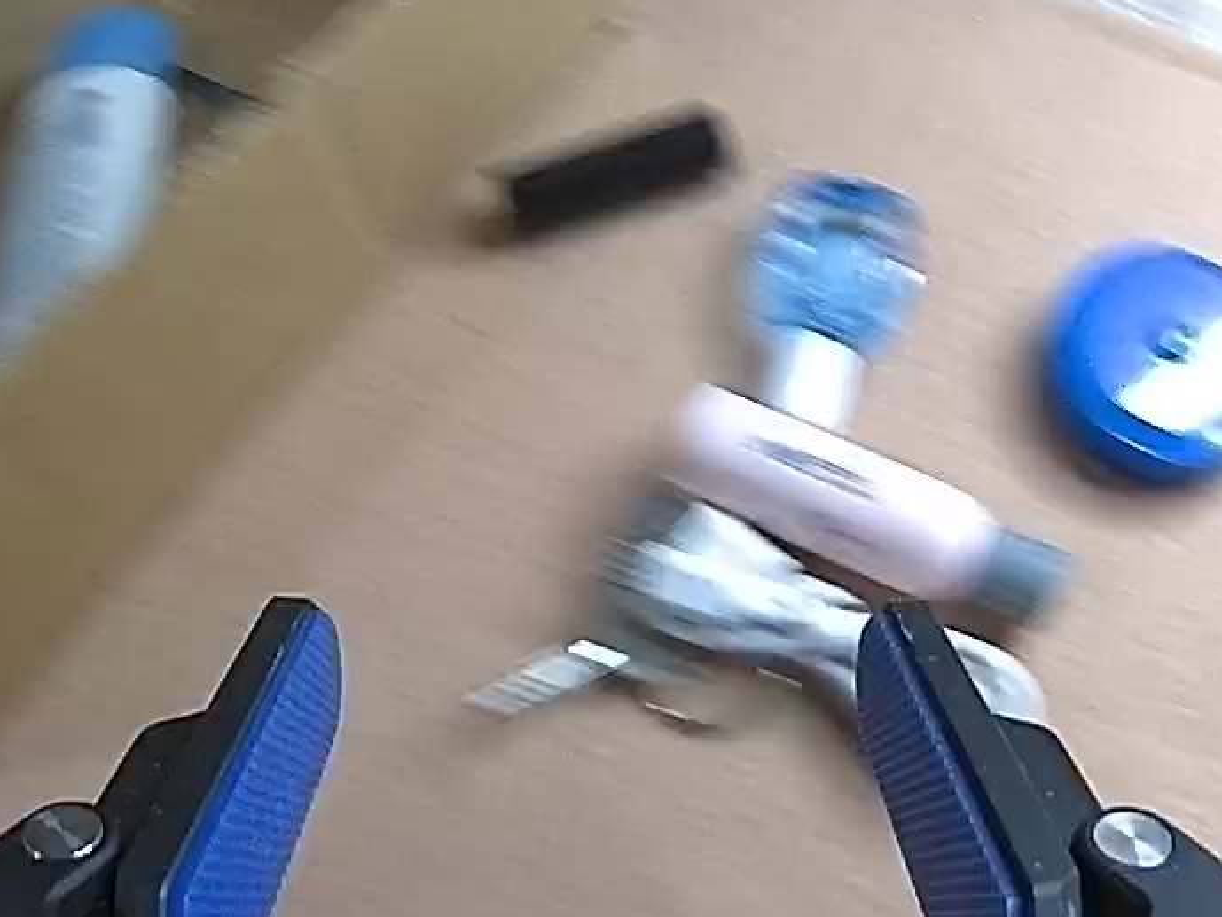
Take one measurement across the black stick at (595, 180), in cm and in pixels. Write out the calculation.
Actual span ≈ 5.4 cm
Edge pixels: (494, 215), (729, 135)
Span in pixels = sqrt((729 - 494)^2 + (215 - 135)^2) = 248 px
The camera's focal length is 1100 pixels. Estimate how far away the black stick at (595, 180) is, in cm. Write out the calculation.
Distance = focal length * actual span / span in pixels = 1100 * 5.4 / 248 = 24.0 cm
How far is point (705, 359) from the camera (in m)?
0.222
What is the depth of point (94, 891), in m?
0.069
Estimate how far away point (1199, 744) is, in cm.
16.2
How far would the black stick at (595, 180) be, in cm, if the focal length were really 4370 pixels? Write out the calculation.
Distance = focal length * actual span / span in pixels = 4370 * 5.4 / 248 = 95.2 cm
